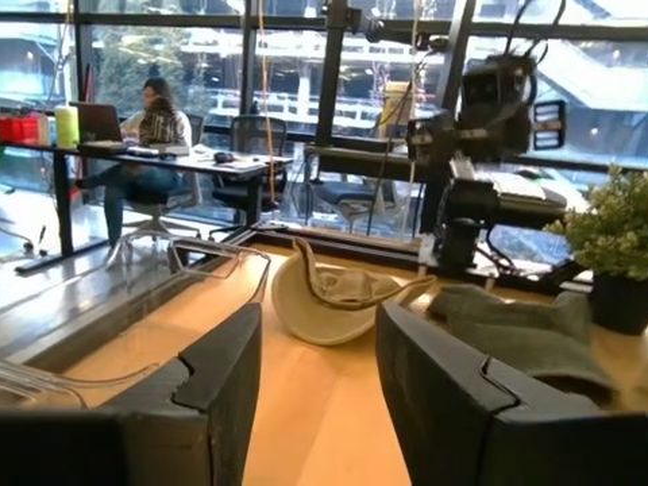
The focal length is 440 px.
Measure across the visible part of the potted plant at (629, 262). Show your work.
True size ≈ 21.4 cm
Edges: (629, 173), (629, 334)
Size in the image = 334 - 173 = 161 px
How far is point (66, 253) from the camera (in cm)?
293.3
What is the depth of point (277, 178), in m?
2.483
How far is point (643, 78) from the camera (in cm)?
285.8
